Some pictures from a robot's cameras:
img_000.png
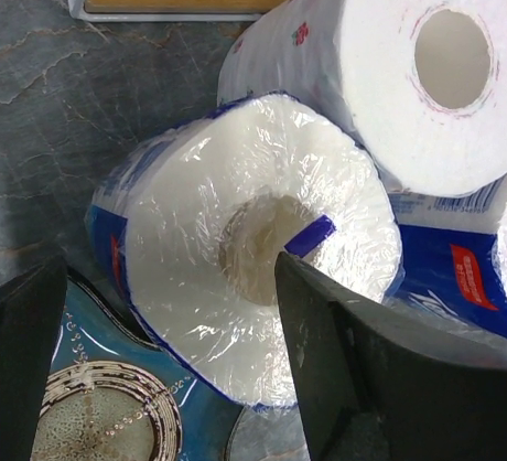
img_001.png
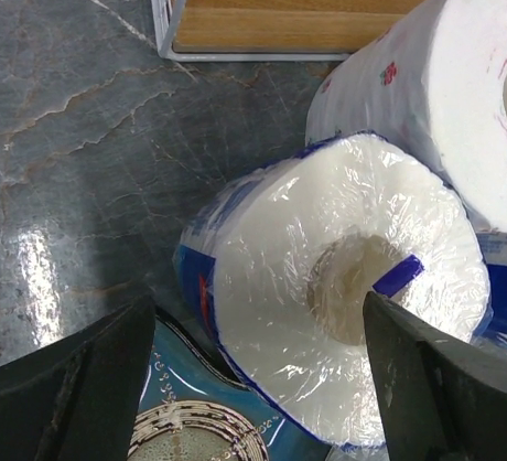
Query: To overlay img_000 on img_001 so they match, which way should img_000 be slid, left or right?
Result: right
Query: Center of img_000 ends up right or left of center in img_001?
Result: right
